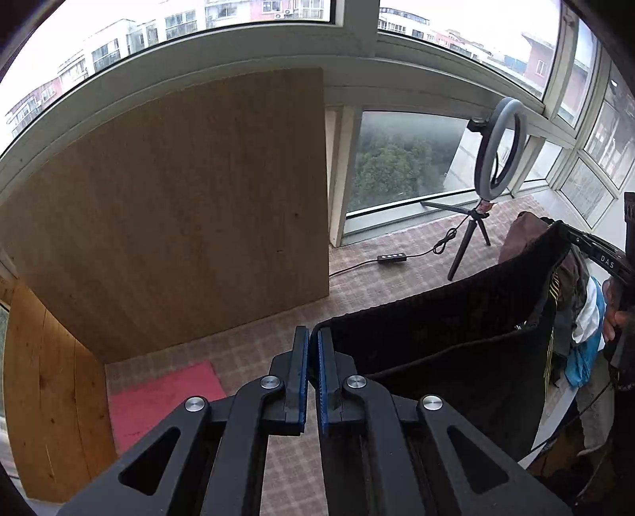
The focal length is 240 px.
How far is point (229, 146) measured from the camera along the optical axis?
23.7cm

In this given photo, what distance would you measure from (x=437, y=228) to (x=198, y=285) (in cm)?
60.7

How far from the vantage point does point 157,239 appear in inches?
10.63

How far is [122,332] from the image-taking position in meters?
0.34

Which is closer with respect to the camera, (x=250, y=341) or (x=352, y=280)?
(x=250, y=341)

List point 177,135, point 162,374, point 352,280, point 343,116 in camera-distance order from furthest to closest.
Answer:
point 352,280, point 162,374, point 343,116, point 177,135

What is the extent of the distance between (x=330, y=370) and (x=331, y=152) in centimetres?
37.8

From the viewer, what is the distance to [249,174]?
27.1 centimetres

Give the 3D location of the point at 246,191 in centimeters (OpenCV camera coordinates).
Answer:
(-8.4, -9.7, 28.4)

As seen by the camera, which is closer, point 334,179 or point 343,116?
point 343,116

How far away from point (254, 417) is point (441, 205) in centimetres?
70.1

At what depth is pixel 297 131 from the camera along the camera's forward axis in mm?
257

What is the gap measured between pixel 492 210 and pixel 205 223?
0.90 metres

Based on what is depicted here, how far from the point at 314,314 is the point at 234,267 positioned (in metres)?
0.19

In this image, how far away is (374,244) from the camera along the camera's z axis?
1.888ft

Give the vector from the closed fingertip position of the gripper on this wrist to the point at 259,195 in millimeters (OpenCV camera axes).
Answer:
(-69, -128, 165)

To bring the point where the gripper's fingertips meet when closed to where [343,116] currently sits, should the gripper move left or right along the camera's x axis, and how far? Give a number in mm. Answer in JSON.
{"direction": "right", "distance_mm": 44}

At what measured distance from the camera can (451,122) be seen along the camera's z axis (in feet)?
1.46

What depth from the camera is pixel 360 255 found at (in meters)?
0.56

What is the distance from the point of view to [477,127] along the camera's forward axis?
37.0 cm

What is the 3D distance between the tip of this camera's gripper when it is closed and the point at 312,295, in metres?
0.34

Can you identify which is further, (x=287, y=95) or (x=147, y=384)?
(x=147, y=384)

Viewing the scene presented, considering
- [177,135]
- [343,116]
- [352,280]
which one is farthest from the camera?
[352,280]

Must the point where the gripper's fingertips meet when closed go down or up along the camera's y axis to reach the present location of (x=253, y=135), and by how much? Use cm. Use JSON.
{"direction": "up", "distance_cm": 18.5}

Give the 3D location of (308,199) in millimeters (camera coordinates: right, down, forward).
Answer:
(-9, -96, 330)

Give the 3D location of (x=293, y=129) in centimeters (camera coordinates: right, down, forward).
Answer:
(-2.4, -16.4, 25.4)

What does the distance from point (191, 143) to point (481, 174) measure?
46.8 cm
